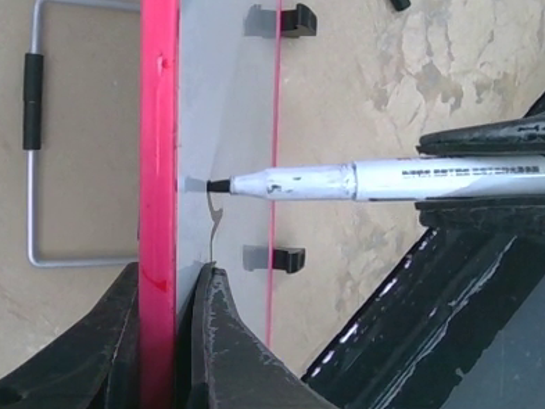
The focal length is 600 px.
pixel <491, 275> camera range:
499 mm.
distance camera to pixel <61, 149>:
328 mm.
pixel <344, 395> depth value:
444 mm.
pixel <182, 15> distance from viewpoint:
101 mm.
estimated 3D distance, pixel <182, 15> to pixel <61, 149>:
251 mm.
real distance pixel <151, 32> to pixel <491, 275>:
453 mm.
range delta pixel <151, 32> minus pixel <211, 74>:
-32 mm.
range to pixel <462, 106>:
469 mm.
